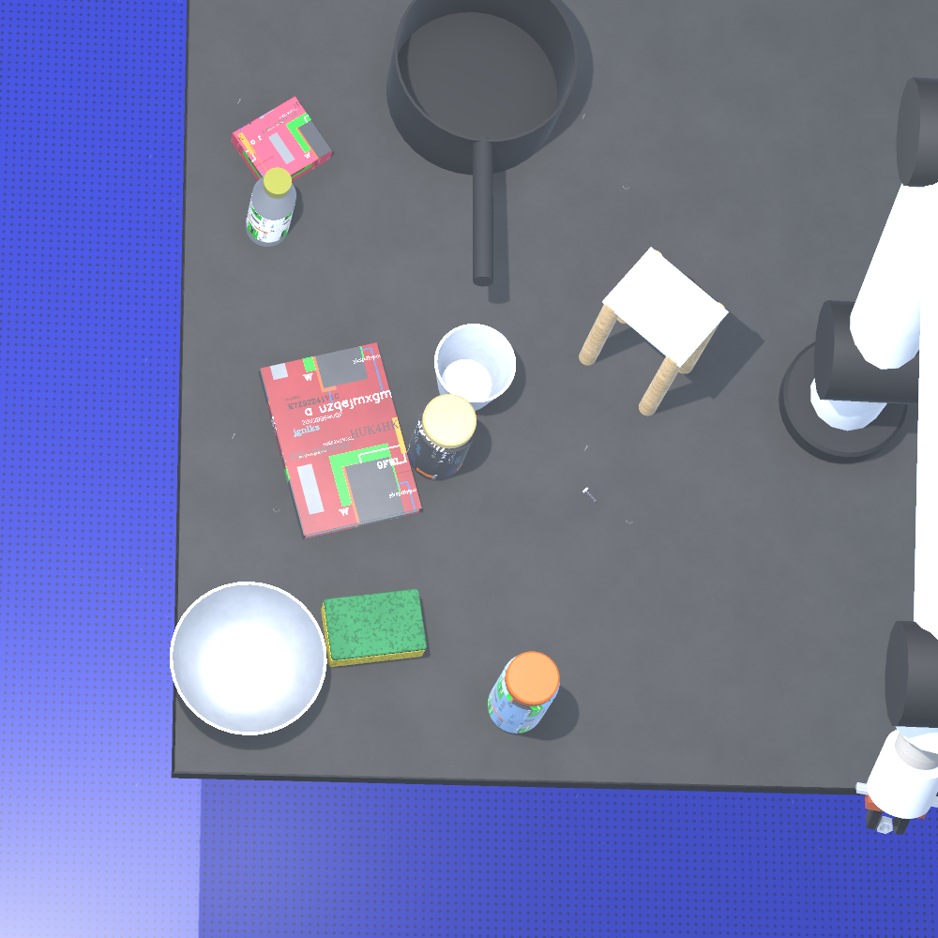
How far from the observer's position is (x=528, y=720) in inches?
173.13

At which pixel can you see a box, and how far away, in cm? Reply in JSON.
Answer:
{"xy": [281, 142], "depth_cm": 457.9}

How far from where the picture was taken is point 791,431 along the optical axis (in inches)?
180.17

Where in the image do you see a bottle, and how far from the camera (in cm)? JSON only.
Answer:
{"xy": [271, 208], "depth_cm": 446.6}

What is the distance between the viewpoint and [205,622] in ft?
14.53

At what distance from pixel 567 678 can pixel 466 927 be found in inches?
35.60

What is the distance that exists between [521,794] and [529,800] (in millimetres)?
14

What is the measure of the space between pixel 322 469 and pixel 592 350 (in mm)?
320

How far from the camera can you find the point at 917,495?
4.10 meters

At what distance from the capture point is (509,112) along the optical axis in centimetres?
464.7

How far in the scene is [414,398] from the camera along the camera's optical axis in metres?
4.55

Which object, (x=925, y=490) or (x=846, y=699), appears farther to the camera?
(x=846, y=699)

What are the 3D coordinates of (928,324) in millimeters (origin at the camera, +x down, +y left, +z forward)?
(-140, -445, 4065)

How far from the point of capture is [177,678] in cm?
438.4

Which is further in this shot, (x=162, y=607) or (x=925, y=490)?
(x=162, y=607)

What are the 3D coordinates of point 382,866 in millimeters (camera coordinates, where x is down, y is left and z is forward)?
(503, 110, 5316)

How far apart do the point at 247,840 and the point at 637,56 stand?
1210mm

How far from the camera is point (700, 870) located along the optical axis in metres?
5.37

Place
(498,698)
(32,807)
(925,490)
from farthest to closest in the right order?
(32,807) > (498,698) > (925,490)
